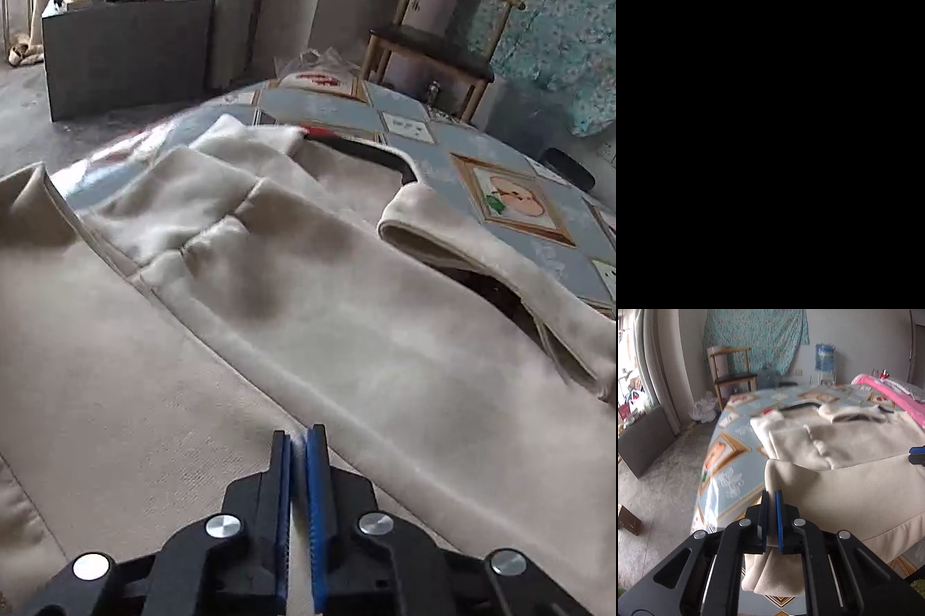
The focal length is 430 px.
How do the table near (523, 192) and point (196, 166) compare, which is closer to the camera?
point (196, 166)
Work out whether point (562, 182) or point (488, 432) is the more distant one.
point (562, 182)
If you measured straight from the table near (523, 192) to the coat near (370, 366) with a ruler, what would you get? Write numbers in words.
thirty-five centimetres
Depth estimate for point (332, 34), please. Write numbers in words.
one hundred forty-seven centimetres
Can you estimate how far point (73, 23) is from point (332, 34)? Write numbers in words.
ninety-eight centimetres
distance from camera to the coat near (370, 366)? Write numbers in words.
twenty-one centimetres
